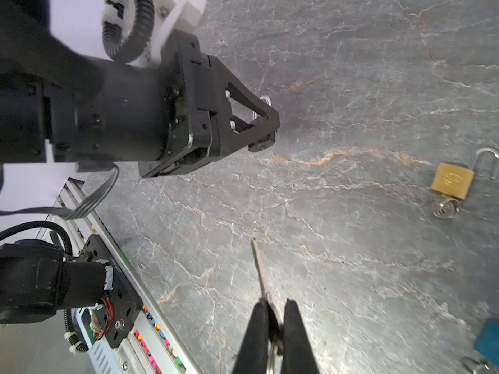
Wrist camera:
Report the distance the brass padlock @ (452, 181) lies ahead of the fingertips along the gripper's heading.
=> Roughly 0.117 m ahead of the tips.
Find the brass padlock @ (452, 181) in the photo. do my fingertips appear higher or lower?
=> In the photo, the fingertips appear lower than the brass padlock @ (452, 181).
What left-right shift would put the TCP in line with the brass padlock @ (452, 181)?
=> Best guess: 0.154 m to the right.
